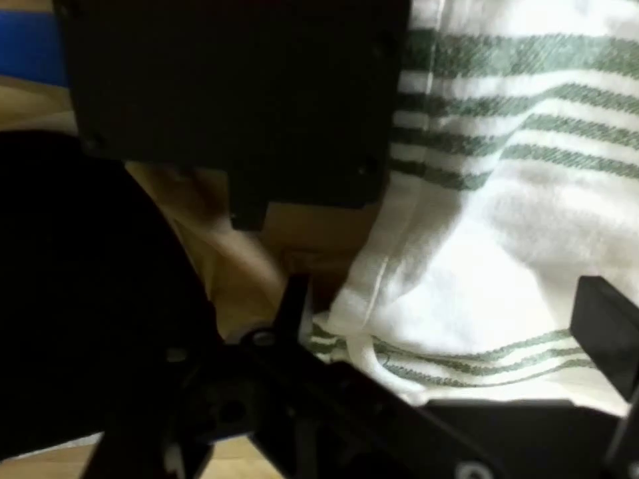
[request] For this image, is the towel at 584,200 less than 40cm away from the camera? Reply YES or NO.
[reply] YES
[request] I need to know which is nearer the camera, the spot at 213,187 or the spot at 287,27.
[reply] spot at 287,27
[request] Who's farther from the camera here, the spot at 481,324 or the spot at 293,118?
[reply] spot at 481,324
